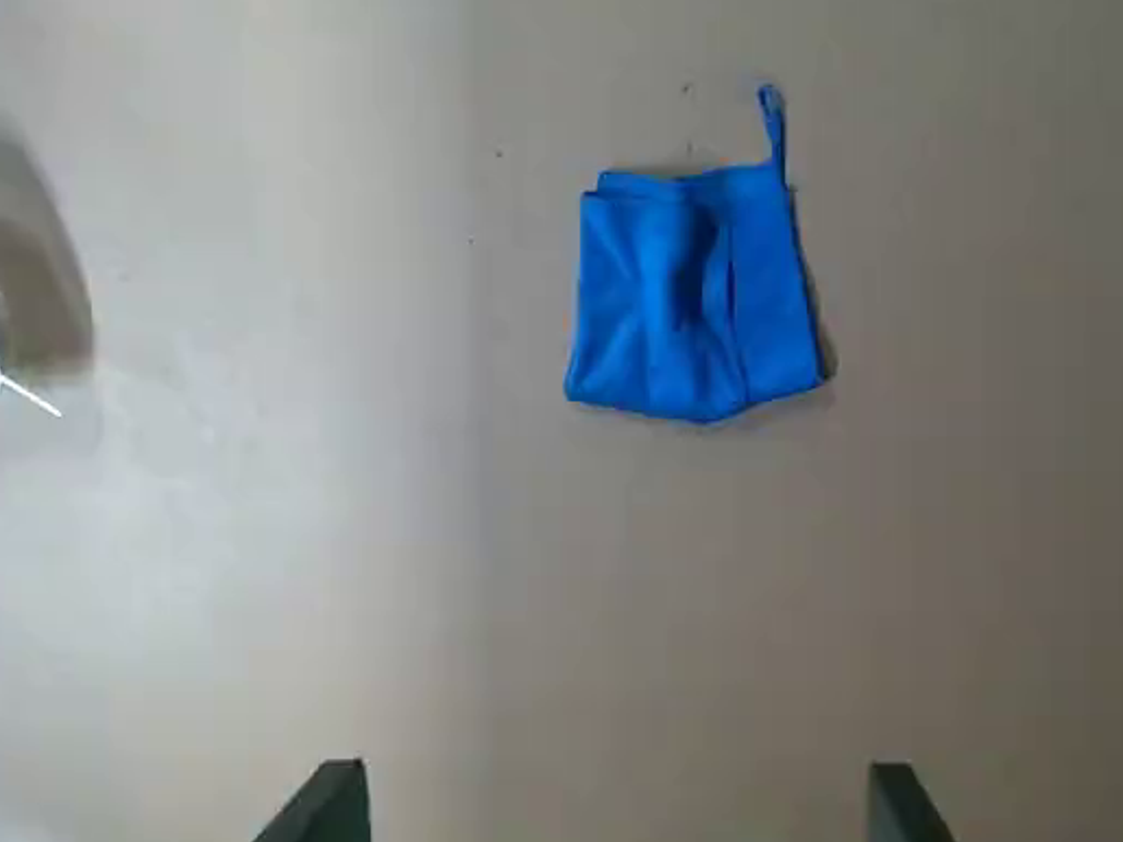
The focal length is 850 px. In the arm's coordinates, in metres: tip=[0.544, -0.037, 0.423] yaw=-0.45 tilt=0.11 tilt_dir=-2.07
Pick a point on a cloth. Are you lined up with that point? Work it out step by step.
Cloth: at (694, 319)
Where the gripper would land: (662, 417)
Gap right in the image ≈ 0.021 m
Gap up in the image ≈ 0.062 m
Image right, in the arm's axes = (cos(yaw), sin(yaw)) = (cos(-0.45), sin(-0.45)) = (0.900, -0.435)
Image up, in the arm's axes = (-sin(yaw), cos(yaw)) = (0.435, 0.900)
Move = gap right · image right + gap up · image up = 0.021 · (0.900, -0.435) + 0.062 · (0.435, 0.900) = (0.046, 0.047) m
Target = tip + move = (0.544, -0.037) + (0.046, 0.047) = (0.590, 0.010) m
Distance to move = √(0.046² + 0.047²) = 0.066 m
Lined up (within 0.02 m)? 0.066 ≥ 0.02, so no
